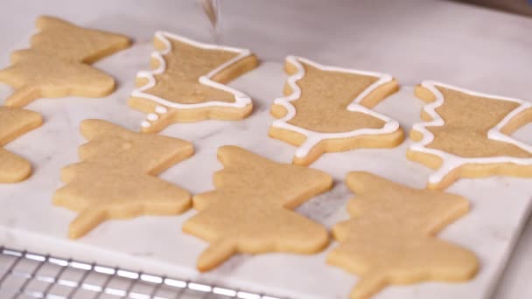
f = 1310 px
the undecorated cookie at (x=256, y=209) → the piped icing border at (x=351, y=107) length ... 117 mm
